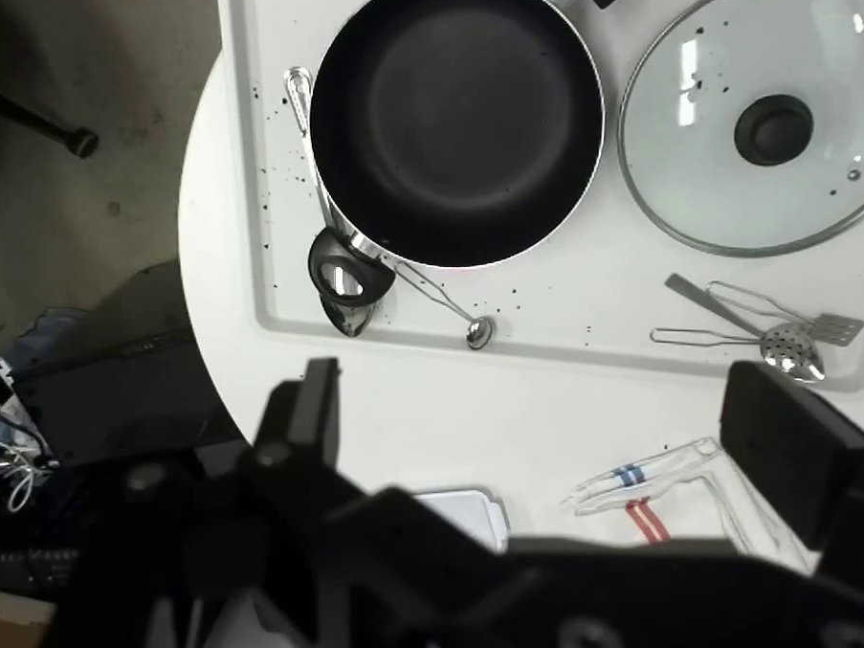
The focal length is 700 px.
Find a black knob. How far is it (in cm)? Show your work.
Position in the image: (775, 120)
Opposite edges: (773, 95), (773, 165)
Span in the image = 165 - 95 = 70 px
Physical span ~ 5.7 cm
Distance from the camera = focal length * physical span / span in the image = 700 * 5.7 / 70 = 57.0 cm
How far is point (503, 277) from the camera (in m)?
0.747
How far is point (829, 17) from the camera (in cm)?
58.0
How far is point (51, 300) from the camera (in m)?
1.914
